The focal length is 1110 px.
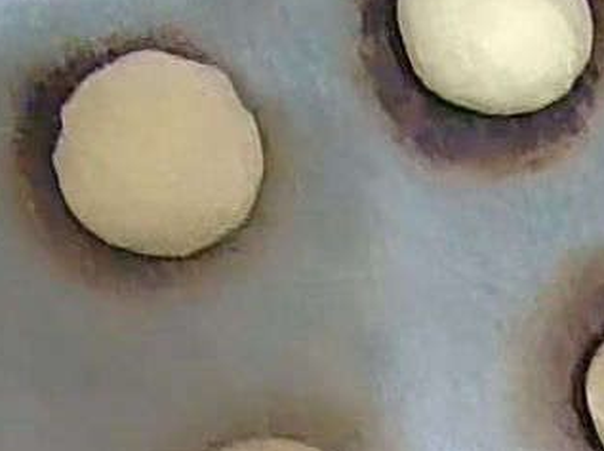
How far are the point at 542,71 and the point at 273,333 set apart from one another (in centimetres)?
10.9

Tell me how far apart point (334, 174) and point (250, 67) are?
0.043 metres

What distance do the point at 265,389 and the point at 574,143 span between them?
0.121m

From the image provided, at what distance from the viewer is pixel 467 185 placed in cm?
34.3

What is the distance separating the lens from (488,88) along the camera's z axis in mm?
331

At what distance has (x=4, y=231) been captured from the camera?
12.74 inches

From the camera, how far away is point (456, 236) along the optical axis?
34.0 cm

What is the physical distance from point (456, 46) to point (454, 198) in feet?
0.150

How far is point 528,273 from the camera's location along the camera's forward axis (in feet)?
1.108

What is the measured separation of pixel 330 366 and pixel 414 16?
0.107 metres

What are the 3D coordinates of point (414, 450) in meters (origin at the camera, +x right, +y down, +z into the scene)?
(0.033, 0.065, 0.325)

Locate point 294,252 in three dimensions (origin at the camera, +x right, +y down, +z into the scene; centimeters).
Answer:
(-0.2, 0.8, 33.6)

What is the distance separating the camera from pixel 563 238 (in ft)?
1.119

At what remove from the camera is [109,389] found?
0.318 meters

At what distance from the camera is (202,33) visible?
1.144ft

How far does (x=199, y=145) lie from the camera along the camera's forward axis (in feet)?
1.032

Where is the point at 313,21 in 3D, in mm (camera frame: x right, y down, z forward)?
(3, -64, 353)

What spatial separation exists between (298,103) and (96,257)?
7.8 cm
